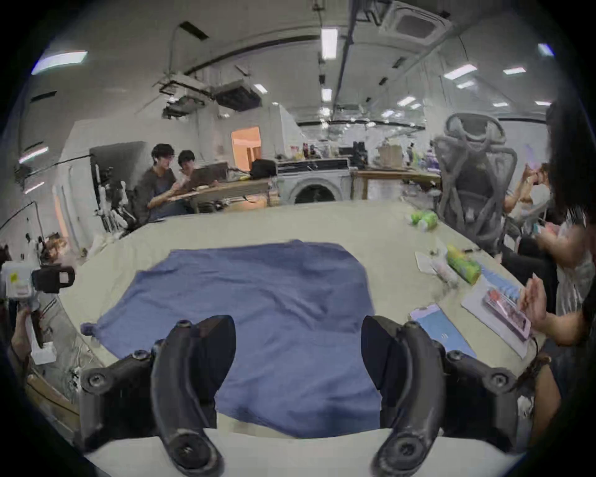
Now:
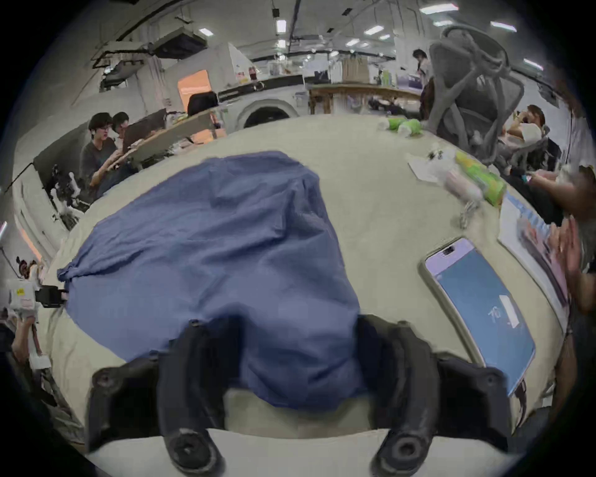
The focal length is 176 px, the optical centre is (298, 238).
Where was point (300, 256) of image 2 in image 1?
[358, 306]
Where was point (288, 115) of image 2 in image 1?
[333, 197]
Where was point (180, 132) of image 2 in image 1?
[241, 190]
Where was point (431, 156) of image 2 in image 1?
[431, 253]
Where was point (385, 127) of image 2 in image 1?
[409, 222]
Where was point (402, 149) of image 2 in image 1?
[416, 244]
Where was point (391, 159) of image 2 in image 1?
[406, 255]
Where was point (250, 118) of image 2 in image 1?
[300, 191]
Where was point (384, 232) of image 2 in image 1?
[393, 300]
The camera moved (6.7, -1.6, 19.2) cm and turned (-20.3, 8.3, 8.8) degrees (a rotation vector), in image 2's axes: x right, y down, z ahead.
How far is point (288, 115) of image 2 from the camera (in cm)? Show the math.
Same point in image 1: (333, 197)
Lens distortion: too large to triangulate
Depth ≈ 101.6 cm
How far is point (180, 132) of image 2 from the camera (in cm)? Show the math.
Same point in image 1: (241, 190)
Lens distortion: too large to triangulate
Depth ≈ 86.0 cm
